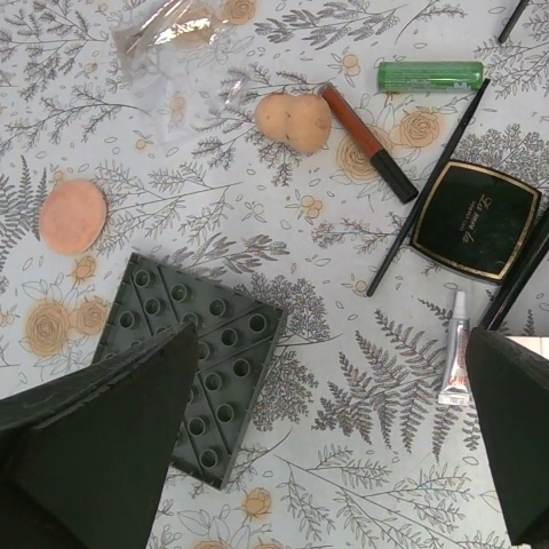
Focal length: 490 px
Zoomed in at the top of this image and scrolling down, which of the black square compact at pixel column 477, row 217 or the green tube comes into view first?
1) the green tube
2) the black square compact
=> 1
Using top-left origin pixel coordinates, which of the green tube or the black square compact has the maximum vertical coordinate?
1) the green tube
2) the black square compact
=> 2
